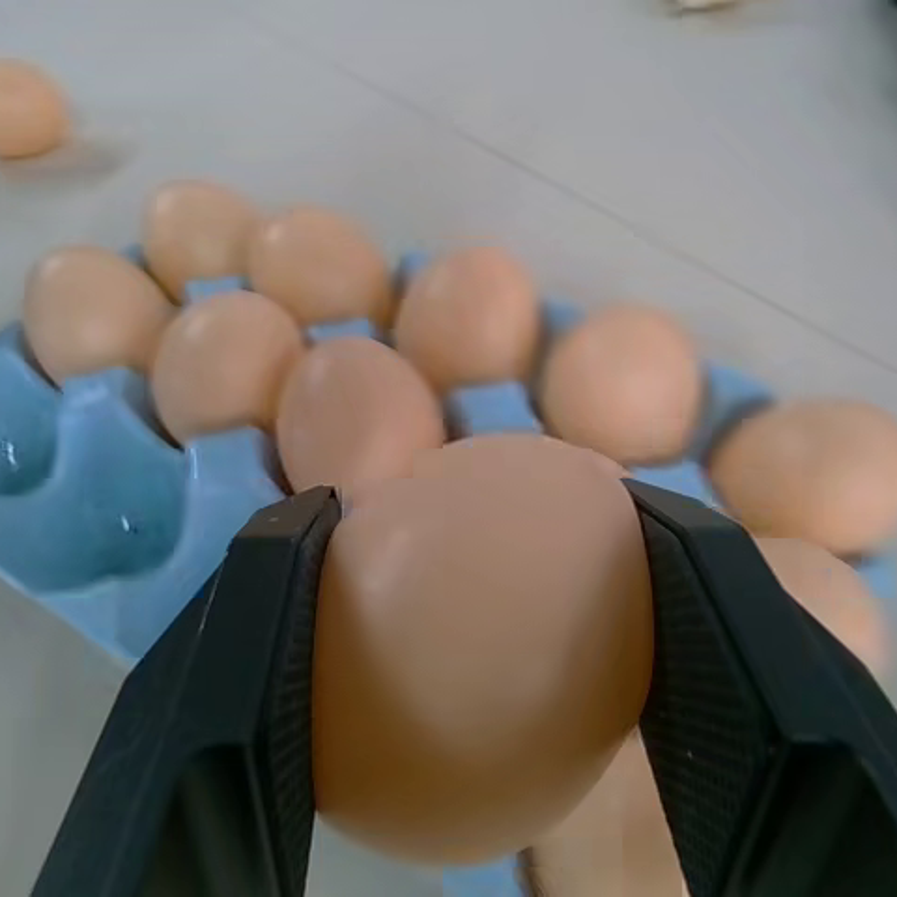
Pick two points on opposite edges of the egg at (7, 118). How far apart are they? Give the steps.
Actual span ≈ 4.3 cm
Edge pixels: (7, 60), (7, 157)
Apparent span = 157 − 60 = 97 px
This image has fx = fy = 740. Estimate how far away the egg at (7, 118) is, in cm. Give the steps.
Depth = focal length × actual span ÷ apparent span = 740 × 4.3 ÷ 97 = 32.8 cm
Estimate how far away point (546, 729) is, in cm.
7.3
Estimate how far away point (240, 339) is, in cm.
20.4
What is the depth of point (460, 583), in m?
0.07
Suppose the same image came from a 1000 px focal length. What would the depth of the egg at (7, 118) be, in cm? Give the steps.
Depth = focal length × actual span ÷ apparent span = 1000 × 4.3 ÷ 97 = 44.3 cm
